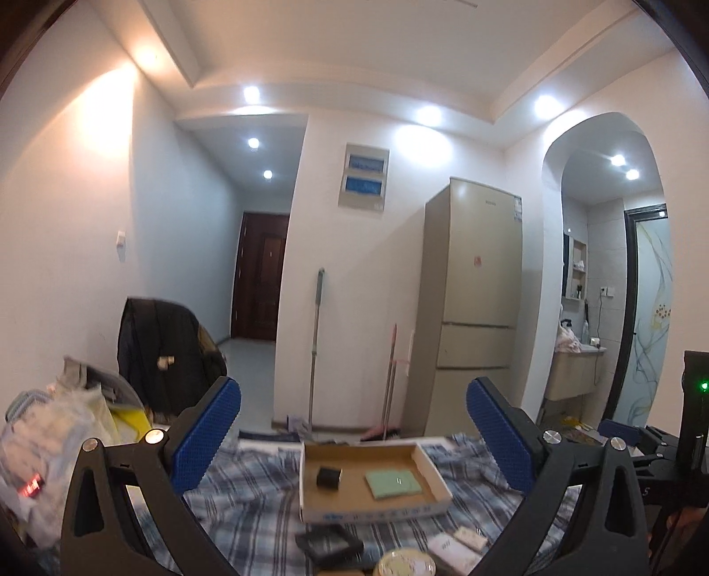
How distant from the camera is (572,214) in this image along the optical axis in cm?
208.0

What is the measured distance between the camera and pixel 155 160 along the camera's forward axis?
1584 millimetres

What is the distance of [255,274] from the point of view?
431.3 centimetres

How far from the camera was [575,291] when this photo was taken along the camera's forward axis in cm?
206.6

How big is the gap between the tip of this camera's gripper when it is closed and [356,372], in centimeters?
178.1

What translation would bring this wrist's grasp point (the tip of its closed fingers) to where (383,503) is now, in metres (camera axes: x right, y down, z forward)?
(0.049, 0.311, 0.234)

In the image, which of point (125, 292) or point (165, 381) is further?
point (125, 292)

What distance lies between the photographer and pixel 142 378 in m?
1.12

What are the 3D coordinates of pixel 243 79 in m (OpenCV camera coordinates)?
(-0.799, -1.591, 1.369)

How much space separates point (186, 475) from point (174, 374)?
1.51 meters

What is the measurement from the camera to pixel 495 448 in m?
0.08

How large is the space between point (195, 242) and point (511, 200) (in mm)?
3103

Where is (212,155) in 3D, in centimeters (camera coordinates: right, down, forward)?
(-170.8, -172.2, 261.6)

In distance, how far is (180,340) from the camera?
1.26m

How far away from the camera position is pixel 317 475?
42.6cm

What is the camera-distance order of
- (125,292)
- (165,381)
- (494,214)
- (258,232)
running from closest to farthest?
(165,381), (494,214), (125,292), (258,232)

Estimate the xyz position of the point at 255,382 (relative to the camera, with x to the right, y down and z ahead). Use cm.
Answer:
(-103.8, 87.5, 263.8)

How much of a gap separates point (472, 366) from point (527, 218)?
3.943 ft

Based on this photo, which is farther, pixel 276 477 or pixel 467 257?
pixel 467 257

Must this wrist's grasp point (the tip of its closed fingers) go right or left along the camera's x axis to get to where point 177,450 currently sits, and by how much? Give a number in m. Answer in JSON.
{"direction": "left", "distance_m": 0.052}

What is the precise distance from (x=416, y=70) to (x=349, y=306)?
178.4 cm

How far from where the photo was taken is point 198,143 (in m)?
2.22

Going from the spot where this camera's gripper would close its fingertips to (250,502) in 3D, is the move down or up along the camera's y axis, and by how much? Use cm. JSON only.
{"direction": "down", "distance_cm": 27.7}

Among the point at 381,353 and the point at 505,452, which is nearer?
the point at 505,452

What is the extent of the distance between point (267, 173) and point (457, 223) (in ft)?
9.17

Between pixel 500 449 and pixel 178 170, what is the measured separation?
9.569ft

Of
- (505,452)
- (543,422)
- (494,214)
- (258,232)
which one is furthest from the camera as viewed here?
(258,232)
